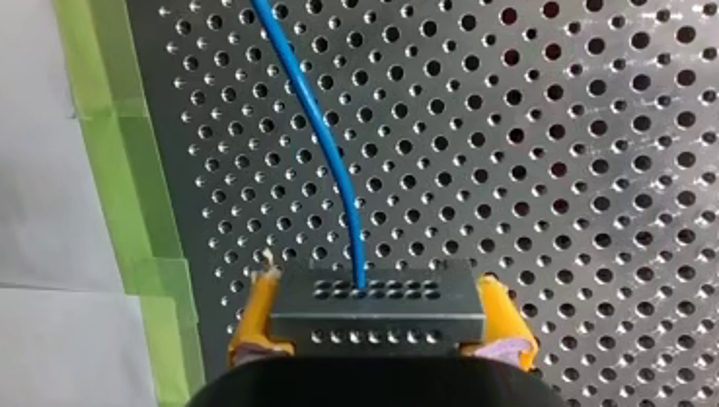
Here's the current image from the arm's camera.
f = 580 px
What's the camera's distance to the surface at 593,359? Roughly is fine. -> ~33 centimeters
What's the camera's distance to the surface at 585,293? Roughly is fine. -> ~33 centimeters
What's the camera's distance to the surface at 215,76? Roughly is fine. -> ~34 centimeters
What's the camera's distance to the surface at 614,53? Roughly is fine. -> ~29 centimeters
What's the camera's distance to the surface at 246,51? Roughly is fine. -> ~33 centimeters
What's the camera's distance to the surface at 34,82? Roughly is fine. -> ~38 centimeters
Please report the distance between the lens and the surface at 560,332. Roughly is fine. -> ~33 centimeters
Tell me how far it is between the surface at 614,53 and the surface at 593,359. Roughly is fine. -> ~17 centimeters
